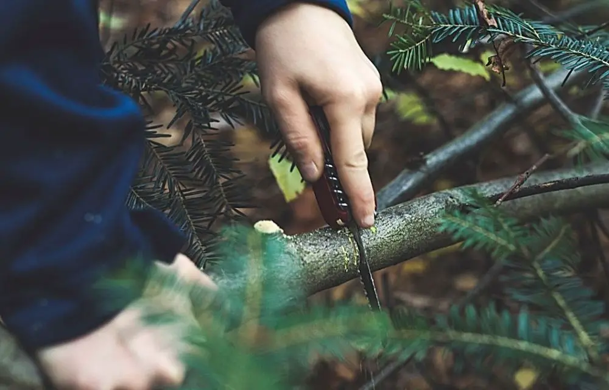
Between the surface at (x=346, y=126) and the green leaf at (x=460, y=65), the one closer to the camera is the surface at (x=346, y=126).
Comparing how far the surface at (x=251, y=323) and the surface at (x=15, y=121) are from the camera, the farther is the surface at (x=15, y=121).
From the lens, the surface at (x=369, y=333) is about 44.4 centimetres away.
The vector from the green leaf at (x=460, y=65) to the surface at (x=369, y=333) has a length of 50.1 centimetres.
